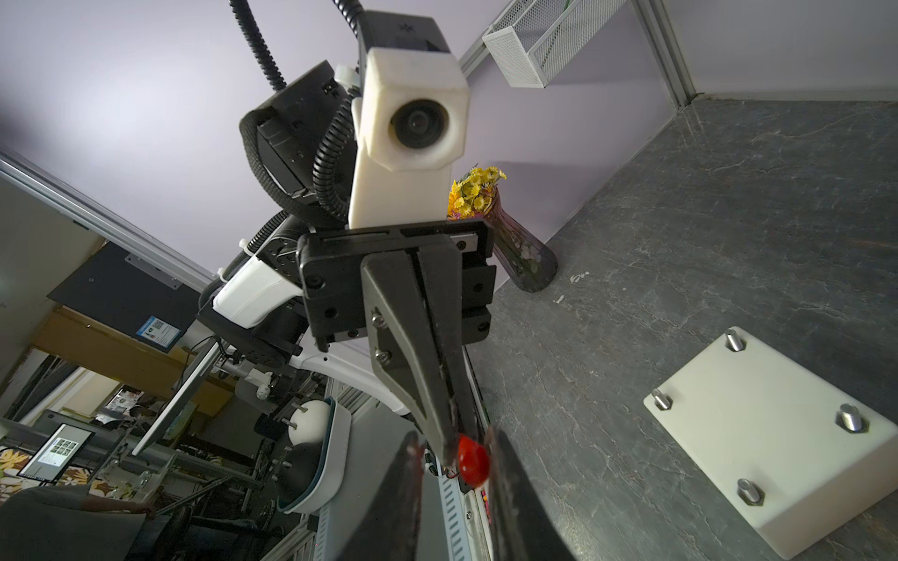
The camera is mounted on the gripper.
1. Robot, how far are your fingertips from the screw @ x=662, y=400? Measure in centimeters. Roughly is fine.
28
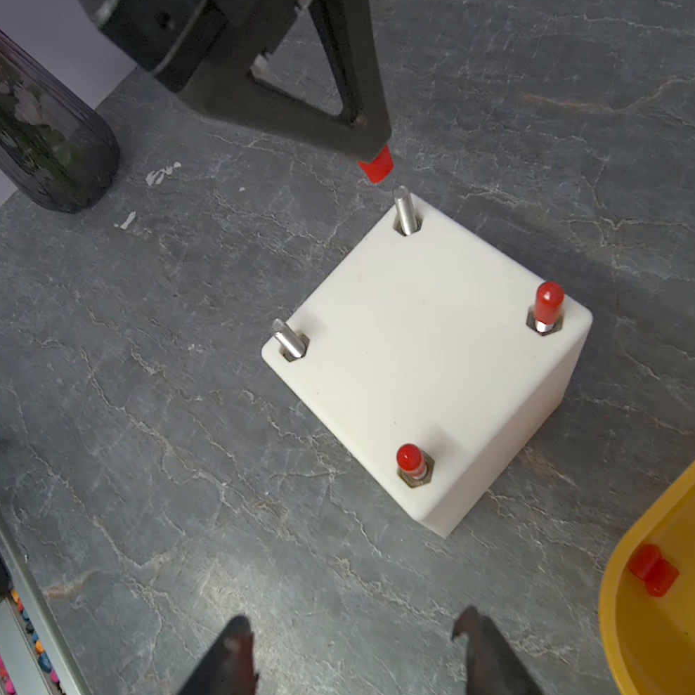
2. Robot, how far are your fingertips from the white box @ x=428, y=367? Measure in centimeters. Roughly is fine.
13
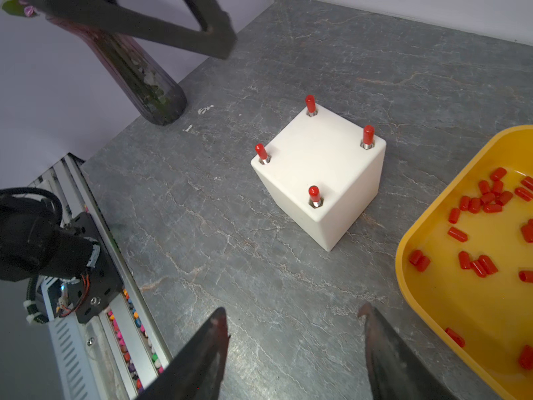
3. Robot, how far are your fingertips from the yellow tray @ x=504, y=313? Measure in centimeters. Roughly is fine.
26
